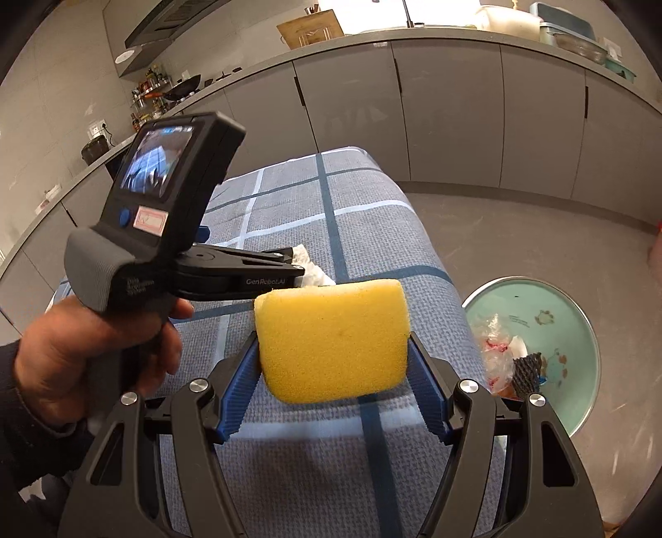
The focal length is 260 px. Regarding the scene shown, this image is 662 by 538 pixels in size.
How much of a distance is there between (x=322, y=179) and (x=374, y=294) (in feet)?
0.900

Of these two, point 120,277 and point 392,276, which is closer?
point 120,277

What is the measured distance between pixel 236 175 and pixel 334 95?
802mm

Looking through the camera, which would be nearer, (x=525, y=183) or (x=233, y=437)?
(x=233, y=437)

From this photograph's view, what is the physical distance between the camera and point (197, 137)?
4.02 inches

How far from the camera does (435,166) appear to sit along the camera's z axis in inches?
39.39

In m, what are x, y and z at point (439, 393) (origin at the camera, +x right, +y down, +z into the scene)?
(0.034, 0.038, 0.069)

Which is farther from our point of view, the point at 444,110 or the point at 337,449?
the point at 444,110

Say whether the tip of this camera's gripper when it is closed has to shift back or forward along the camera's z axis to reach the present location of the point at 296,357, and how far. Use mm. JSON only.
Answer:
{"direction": "back", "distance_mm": 29}

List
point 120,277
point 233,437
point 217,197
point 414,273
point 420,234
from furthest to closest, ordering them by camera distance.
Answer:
point 217,197 → point 420,234 → point 414,273 → point 233,437 → point 120,277

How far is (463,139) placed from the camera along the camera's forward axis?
33.64 inches

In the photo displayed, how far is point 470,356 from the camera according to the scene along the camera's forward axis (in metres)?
0.136

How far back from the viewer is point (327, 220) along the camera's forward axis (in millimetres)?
266

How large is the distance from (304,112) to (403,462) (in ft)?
4.067

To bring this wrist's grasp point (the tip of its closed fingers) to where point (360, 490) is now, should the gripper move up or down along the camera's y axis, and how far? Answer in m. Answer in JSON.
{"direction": "down", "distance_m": 0.074}

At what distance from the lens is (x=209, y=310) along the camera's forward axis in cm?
21.6

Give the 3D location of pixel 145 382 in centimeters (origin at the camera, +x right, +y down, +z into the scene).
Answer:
(-12.0, 7.1, 12.1)

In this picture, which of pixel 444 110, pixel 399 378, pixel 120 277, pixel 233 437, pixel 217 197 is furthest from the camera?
pixel 444 110

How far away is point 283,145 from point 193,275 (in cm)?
125.9

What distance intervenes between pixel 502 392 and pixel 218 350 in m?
0.342

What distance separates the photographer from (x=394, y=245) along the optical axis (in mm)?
216

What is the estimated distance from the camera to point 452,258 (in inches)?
33.41

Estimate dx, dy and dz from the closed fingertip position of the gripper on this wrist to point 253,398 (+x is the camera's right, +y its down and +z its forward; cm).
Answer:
(-5.2, 4.6, 1.8)

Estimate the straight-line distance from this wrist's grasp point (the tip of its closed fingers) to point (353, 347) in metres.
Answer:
0.028

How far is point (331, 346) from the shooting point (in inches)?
4.01

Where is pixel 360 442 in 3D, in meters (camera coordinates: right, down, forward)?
(0.015, 0.091, 0.114)

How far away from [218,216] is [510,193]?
1.190 meters
